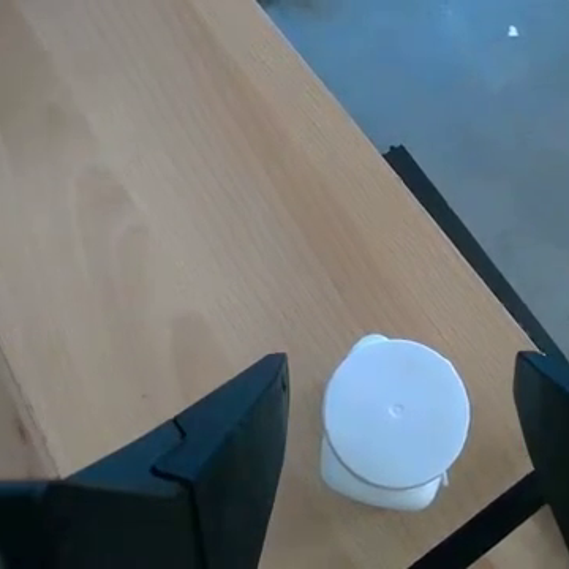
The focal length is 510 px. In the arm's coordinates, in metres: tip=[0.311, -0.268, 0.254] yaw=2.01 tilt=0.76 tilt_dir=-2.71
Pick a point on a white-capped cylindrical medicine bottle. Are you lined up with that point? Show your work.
White-capped cylindrical medicine bottle: at (394, 422)
Spot straight below the gripper: (399, 397)
Gap right in the image ≈ -0.001 m
Gap up in the image ≈ -0.006 m
Image right, in the arm's axes = (cos(yaw), sin(yaw)) = (cos(2.01), sin(2.01)) = (-0.425, 0.905)
Image up, in the arm's axes = (-sin(yaw), cos(yaw)) = (-0.905, -0.425)
Move = gap right * image right + gap up * image up = -0.001 * (-0.425, 0.905) + (-0.006) * (-0.905, -0.425) = (0.006, 0.002) m
New position = tip + move = (0.311, -0.268) + (0.006, 0.002) = (0.317, -0.266) m
Length of the move = sqrt(0.006^2 + 0.002^2) = 0.006 m
Lined up (within 0.02 m)? 0.006 < 0.02, so yes
